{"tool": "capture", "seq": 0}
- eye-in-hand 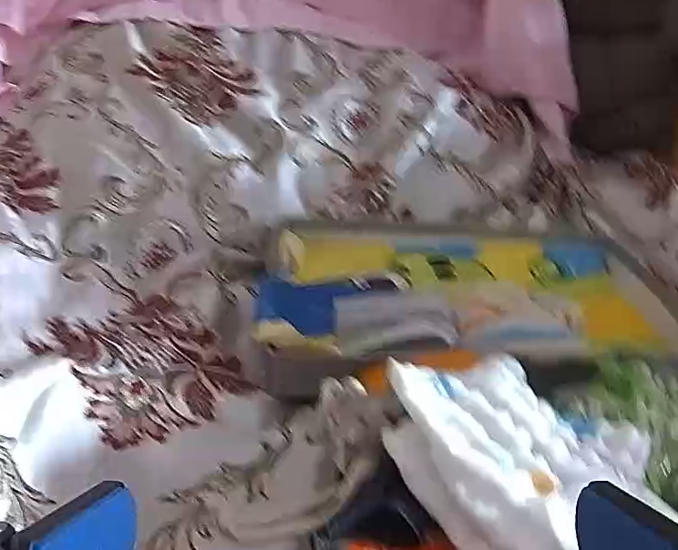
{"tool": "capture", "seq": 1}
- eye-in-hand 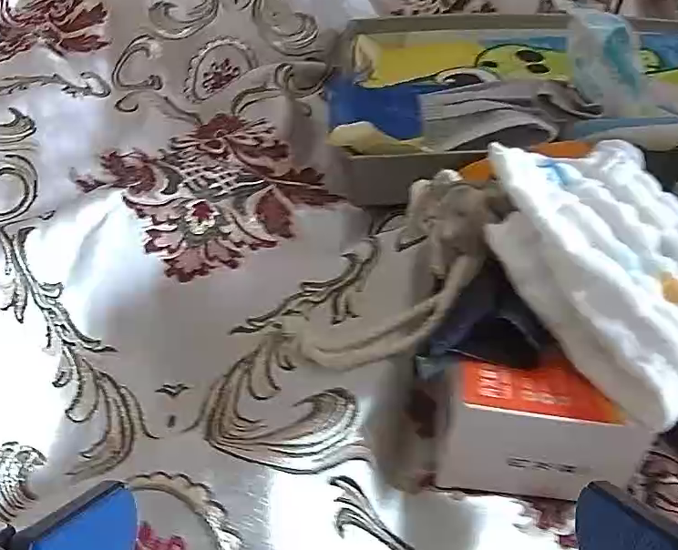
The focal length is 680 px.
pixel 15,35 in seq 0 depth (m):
0.864
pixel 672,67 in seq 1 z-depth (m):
0.556
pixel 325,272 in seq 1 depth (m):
0.339
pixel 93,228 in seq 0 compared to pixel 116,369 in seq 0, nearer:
pixel 116,369 in seq 0
